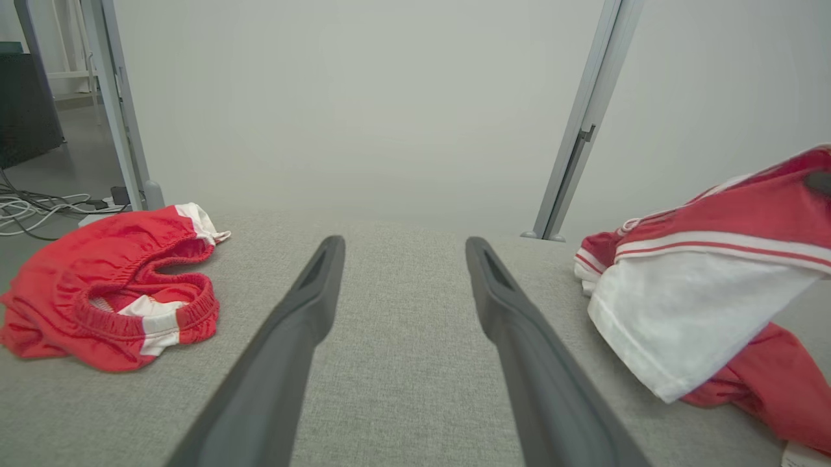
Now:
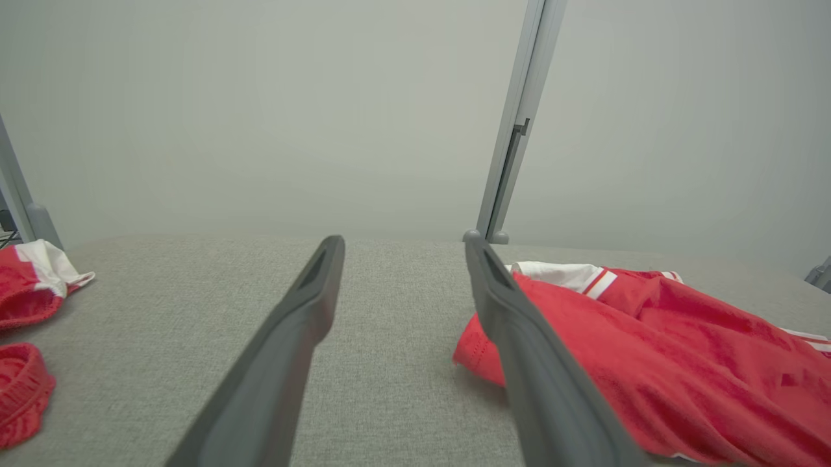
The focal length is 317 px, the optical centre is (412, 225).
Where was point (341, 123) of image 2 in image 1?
[415, 124]
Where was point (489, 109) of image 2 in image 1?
[555, 116]
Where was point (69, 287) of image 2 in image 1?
[214, 240]
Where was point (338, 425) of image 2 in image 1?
[434, 355]
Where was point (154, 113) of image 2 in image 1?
[257, 110]
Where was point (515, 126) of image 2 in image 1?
[580, 132]
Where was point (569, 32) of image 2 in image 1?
[639, 44]
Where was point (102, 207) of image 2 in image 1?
[205, 187]
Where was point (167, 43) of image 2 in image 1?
[275, 50]
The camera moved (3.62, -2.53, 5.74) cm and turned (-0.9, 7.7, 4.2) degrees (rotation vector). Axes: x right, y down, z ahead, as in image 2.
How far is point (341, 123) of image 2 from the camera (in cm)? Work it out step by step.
Same point in image 1: (415, 124)
Lens distortion: small
Without the rotation = (415, 124) rotated by (0.9, -7.7, -4.2) degrees = (364, 119)
Parallax in x = 364 - 341 = 23 px
Pixels from centre = 364 - 412 = -48 px
Depth = (focal length * move right - pixels from centre * move ahead) / parallax = (317 * 3.62 - (-48) * 5.74) / 23 = (1147.54 - (-275.52)) / 23 = 1423.06 / 23 = 61.9 cm
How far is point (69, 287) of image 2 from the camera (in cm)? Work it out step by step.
Same point in image 1: (214, 240)
Lens distortion: too large to triangulate
Depth ≈ 27.5 cm
